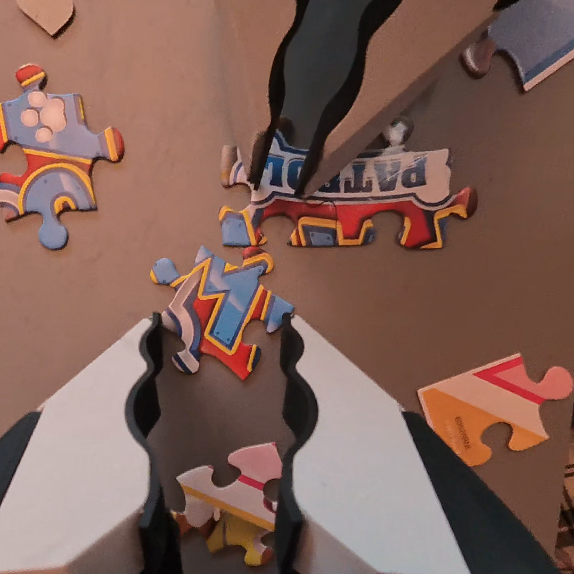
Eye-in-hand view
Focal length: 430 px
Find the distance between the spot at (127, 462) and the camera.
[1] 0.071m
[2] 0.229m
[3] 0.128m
1
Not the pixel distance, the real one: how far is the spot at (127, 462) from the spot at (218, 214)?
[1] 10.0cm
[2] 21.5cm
1
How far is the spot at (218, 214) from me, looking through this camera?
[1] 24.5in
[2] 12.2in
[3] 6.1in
3
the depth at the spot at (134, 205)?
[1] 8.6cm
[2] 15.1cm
2
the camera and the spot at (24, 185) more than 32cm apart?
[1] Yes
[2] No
2
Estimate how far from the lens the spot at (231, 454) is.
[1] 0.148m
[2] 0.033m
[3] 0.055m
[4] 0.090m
1
